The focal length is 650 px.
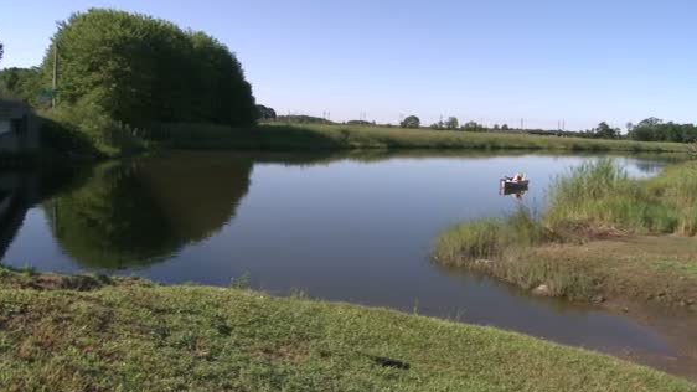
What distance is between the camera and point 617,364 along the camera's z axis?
736 centimetres

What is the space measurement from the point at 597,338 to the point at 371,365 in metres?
6.60

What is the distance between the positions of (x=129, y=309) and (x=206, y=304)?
3.63ft

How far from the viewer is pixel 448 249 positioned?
54.4 ft

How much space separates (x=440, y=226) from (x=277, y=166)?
27650 mm

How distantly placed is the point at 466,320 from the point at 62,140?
38.5 metres

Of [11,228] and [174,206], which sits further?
[174,206]

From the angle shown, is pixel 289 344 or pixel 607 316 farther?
pixel 607 316

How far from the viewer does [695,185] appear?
71.7 ft

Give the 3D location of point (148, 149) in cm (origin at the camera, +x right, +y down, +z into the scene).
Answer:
(-1663, -386, 5385)

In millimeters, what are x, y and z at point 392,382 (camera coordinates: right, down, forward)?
(372, 1575, 5484)

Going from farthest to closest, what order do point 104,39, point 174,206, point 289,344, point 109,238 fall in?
point 104,39, point 174,206, point 109,238, point 289,344

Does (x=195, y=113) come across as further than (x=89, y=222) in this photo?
Yes

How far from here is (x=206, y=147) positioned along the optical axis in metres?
65.9

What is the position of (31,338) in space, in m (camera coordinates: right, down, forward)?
(-2.30, 1.03, 4.72)

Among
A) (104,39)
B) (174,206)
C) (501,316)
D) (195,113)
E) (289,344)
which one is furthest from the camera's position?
(195,113)

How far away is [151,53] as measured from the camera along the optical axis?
60498 mm

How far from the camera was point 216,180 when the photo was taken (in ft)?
115

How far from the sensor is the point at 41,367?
4259 mm

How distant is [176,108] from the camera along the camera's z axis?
65.9 meters

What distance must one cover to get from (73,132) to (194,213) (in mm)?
25680

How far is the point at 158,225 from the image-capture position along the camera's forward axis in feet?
65.1

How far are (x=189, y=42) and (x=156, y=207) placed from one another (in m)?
49.9
